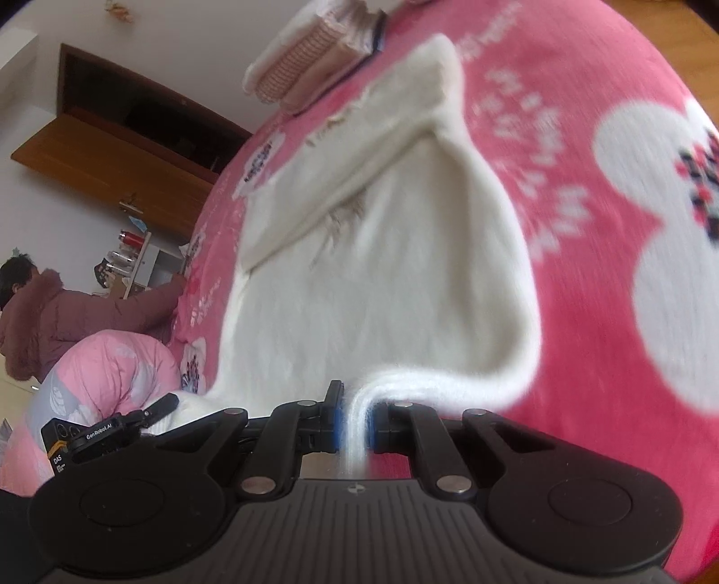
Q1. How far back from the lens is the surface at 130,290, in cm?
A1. ~172.9cm

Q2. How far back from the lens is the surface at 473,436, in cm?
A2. ~7.7cm

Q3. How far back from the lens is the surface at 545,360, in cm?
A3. ~15.8cm

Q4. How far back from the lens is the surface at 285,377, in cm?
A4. ~34.6cm

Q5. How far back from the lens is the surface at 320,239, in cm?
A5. ~38.5cm

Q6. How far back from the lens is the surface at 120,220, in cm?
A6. ~189.5cm

